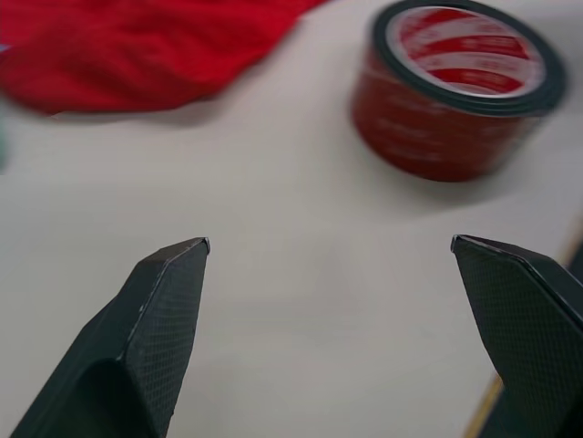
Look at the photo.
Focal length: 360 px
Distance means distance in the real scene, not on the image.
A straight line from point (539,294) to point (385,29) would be 16 cm long.
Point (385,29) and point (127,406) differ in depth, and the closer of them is point (127,406).
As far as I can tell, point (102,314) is 6 cm from the camera.
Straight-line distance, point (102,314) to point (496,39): 23 cm.
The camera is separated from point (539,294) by 7 cm.
